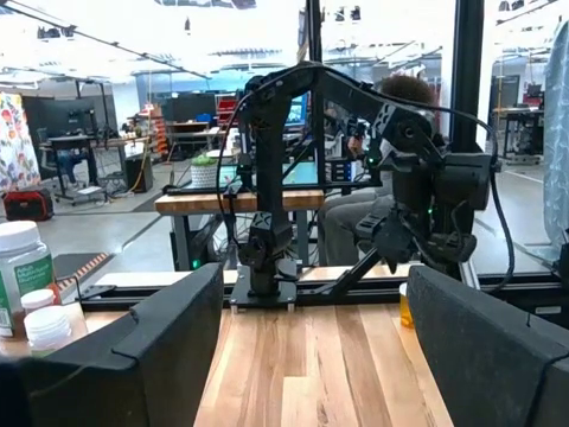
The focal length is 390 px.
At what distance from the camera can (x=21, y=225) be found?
1.350 ft

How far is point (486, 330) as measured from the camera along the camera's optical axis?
0.233ft

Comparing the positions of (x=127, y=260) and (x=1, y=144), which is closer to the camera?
(x=127, y=260)

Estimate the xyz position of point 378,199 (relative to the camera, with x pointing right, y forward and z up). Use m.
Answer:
(0.442, 1.799, 0.064)

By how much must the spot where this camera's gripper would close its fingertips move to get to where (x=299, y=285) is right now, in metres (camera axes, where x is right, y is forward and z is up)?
(0.019, 0.673, -0.126)

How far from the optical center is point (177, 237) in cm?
189.8

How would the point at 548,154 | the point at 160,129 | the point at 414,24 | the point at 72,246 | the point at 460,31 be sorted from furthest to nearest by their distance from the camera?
1. the point at 160,129
2. the point at 414,24
3. the point at 72,246
4. the point at 548,154
5. the point at 460,31

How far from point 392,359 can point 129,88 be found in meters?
5.734

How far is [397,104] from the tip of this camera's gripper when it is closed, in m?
0.484

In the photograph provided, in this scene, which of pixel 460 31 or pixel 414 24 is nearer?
pixel 460 31

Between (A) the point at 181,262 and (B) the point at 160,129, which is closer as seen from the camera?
(A) the point at 181,262

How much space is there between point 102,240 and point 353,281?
3.686m

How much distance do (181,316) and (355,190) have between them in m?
1.902

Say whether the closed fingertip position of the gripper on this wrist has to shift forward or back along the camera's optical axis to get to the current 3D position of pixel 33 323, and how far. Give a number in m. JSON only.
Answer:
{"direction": "forward", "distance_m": 0.234}

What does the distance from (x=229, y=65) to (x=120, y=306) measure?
498.0cm

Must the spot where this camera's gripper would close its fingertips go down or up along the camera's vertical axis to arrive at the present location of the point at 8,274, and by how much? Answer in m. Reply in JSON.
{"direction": "down", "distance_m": 0.041}

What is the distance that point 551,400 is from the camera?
57 mm

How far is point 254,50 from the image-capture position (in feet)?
16.873

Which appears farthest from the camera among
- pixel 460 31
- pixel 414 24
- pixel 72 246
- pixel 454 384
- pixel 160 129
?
pixel 160 129

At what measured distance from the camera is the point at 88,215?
486.0 centimetres

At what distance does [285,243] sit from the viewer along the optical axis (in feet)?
2.413

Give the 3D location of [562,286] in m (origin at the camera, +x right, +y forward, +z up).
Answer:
(0.520, 0.705, -0.136)

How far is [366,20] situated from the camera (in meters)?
4.918

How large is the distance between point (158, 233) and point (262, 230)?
11.756 ft

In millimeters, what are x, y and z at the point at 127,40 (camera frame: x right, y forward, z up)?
(-2064, 5046, 2267)

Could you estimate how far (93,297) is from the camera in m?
0.784

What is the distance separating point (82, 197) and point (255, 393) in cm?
560.4
